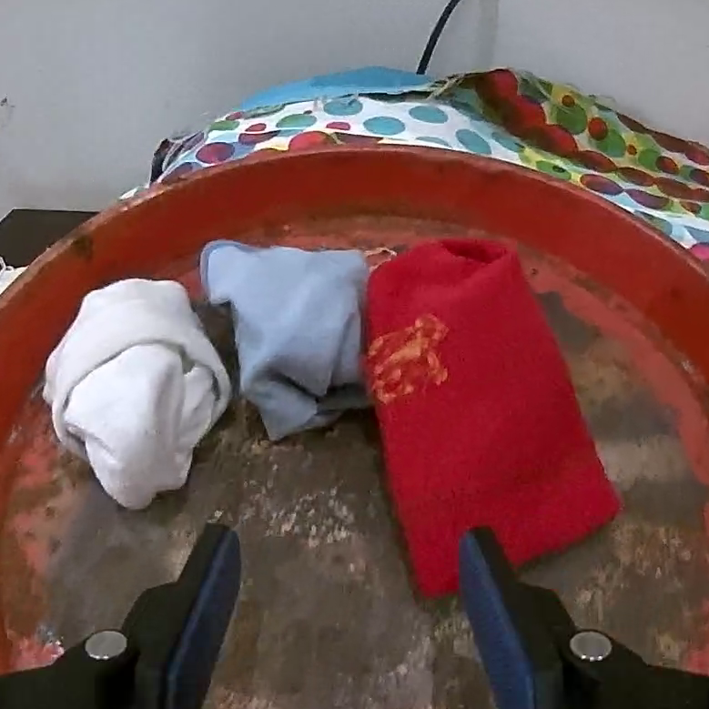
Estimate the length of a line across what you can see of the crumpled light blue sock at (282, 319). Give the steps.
True size ≈ 7.0 cm
Opposite edges: (279, 440), (284, 247)
Size in pixels = sqrt((284 - 279)^2 + (440 - 247)^2) = 193 px
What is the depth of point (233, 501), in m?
0.18
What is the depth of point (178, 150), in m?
0.35
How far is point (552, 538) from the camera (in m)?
0.16
